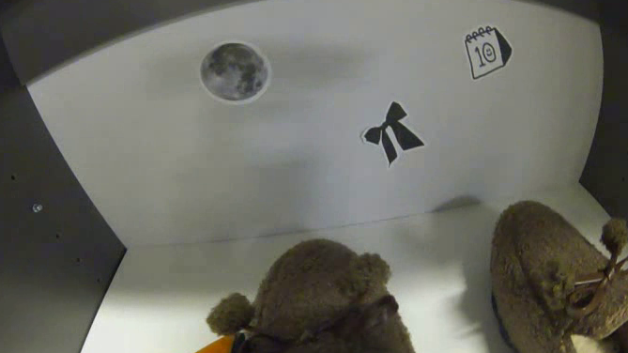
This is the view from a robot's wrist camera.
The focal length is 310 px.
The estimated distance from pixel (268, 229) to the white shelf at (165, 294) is eleven centimetres.
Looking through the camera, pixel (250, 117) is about nineteen centimetres away.
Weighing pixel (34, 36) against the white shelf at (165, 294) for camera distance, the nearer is pixel (34, 36).
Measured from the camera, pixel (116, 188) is twenty-one centimetres away.
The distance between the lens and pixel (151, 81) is sixteen centimetres.
